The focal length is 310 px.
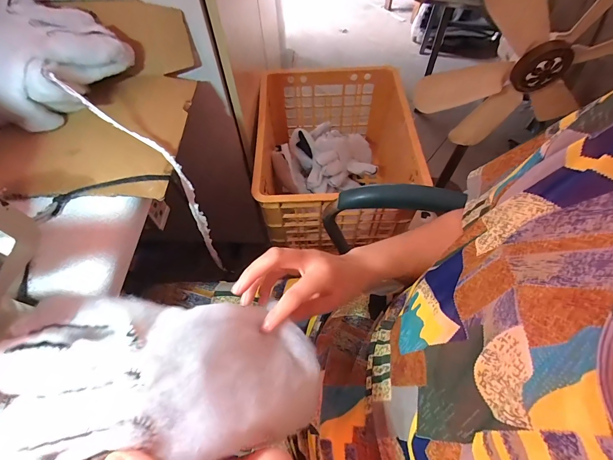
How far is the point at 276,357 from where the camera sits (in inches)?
10.93

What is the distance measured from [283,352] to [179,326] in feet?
0.323

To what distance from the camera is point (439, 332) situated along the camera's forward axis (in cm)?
28.2

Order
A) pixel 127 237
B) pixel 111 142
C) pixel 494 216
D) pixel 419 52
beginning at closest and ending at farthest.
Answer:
1. pixel 494 216
2. pixel 127 237
3. pixel 111 142
4. pixel 419 52

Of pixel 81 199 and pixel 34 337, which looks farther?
pixel 81 199

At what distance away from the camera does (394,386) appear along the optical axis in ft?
1.063

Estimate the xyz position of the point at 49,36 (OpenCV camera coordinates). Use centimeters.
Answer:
(-33.4, -25.1, 40.8)

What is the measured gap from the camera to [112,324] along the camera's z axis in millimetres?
223

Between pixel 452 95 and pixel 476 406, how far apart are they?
24.97 inches

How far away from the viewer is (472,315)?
10.23 inches

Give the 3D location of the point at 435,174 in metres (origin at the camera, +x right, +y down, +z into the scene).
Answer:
(0.516, -0.220, 1.245)

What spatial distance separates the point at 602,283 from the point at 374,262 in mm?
206

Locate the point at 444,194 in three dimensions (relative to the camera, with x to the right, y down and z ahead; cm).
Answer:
(19.9, -5.1, 44.9)

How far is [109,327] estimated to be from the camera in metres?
0.222

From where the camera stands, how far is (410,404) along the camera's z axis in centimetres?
29.2

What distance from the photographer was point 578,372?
17.4 centimetres

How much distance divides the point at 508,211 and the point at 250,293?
0.247 m

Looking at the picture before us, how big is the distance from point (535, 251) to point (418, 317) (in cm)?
12.5

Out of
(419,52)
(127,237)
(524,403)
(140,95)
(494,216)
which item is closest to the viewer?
(524,403)

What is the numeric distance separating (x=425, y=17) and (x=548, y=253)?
208.2cm

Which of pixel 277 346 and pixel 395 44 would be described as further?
pixel 395 44

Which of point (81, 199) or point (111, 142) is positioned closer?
point (81, 199)

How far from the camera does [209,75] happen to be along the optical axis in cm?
55.7
